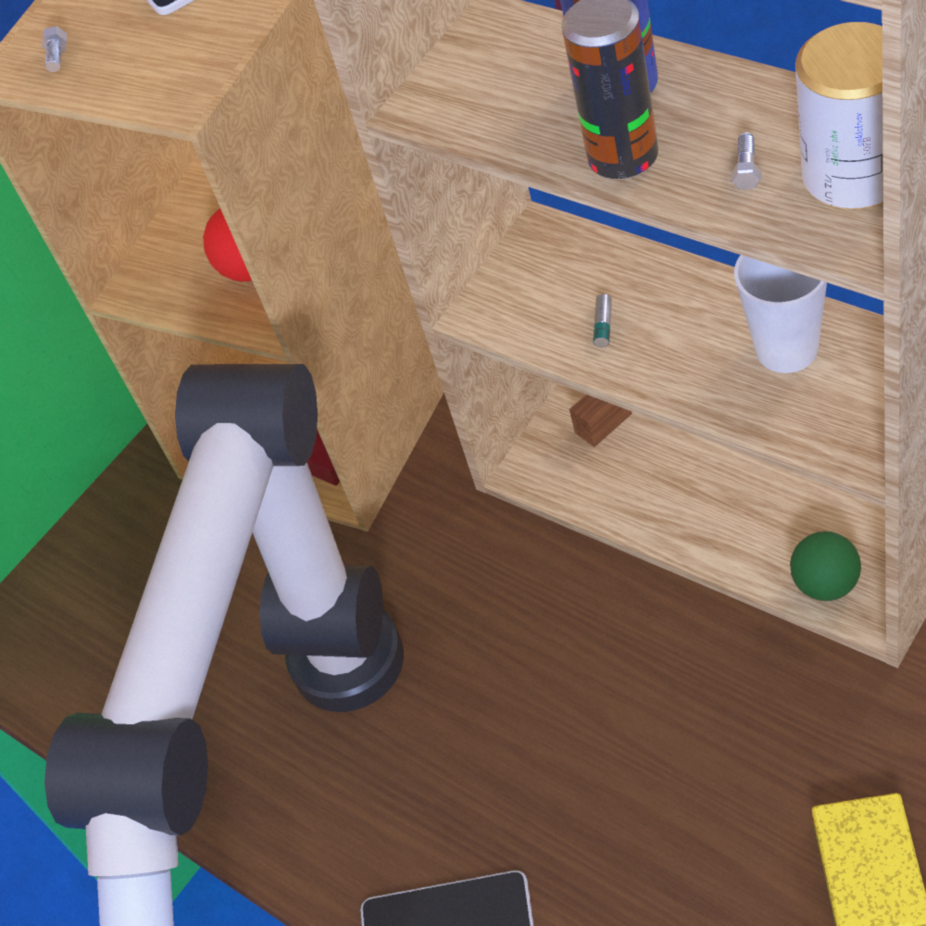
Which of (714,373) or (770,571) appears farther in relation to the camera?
(770,571)

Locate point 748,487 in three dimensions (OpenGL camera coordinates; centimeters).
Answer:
(27.9, -2.4, -168.2)

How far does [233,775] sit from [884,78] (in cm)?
92.6

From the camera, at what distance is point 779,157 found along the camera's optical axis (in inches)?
49.07

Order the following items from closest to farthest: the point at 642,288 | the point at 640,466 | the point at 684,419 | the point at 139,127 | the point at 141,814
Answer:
the point at 141,814 < the point at 139,127 < the point at 684,419 < the point at 642,288 < the point at 640,466

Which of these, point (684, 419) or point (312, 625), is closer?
point (684, 419)

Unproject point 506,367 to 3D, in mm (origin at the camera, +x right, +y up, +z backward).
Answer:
(43, 94, -1698)

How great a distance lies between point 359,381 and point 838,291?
4.237 ft

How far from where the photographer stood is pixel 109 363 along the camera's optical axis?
1816mm

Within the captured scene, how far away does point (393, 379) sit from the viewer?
1.727 meters

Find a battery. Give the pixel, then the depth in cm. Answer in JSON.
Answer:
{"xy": [602, 320], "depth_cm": 149.8}

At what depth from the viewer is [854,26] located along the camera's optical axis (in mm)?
1151

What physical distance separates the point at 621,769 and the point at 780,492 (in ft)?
1.058

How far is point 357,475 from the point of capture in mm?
1706

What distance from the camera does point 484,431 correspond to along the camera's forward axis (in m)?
1.707

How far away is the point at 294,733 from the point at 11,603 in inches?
14.41

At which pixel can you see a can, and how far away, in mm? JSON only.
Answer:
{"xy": [611, 86], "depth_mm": 1188}

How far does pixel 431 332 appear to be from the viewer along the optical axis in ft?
5.107

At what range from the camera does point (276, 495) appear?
143.0cm
